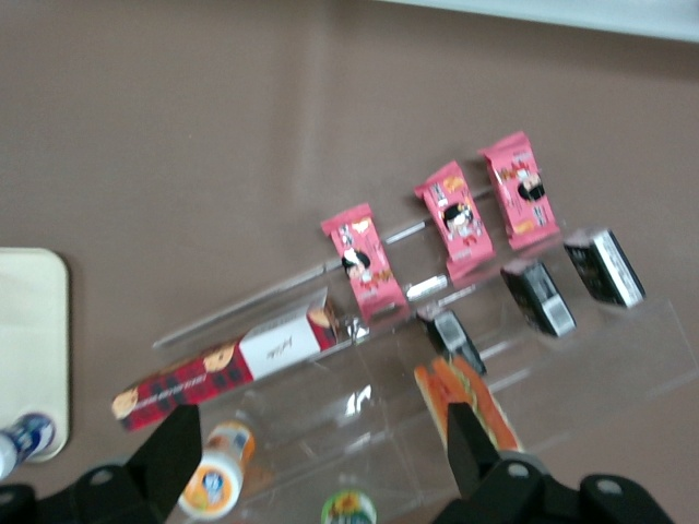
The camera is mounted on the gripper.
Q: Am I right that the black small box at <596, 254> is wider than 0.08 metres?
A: no
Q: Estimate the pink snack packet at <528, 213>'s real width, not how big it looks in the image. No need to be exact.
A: approx. 0.05 metres
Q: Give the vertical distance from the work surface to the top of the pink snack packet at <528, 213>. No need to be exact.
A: approx. 0.07 metres
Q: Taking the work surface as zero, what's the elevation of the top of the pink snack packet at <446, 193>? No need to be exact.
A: approx. 0.07 metres
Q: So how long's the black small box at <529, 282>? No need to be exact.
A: approx. 0.08 metres
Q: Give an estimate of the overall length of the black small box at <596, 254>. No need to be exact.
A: approx. 0.08 metres
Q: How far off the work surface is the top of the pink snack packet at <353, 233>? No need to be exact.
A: approx. 0.07 metres
